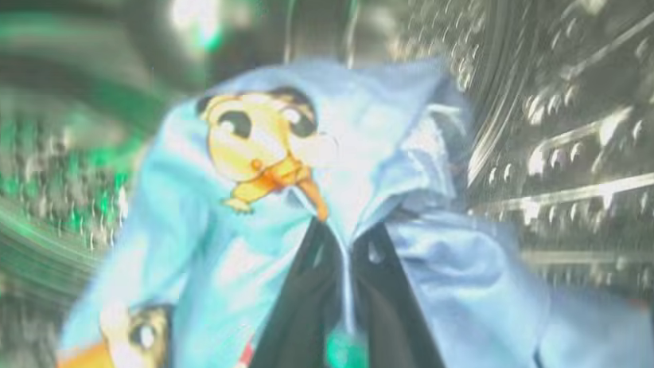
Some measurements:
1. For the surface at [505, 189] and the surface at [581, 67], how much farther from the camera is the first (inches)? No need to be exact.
3 inches
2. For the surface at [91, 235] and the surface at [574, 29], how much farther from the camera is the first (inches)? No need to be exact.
3 inches
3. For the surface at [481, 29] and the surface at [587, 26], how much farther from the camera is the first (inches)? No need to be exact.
3 inches
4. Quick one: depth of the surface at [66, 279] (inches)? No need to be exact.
13 inches
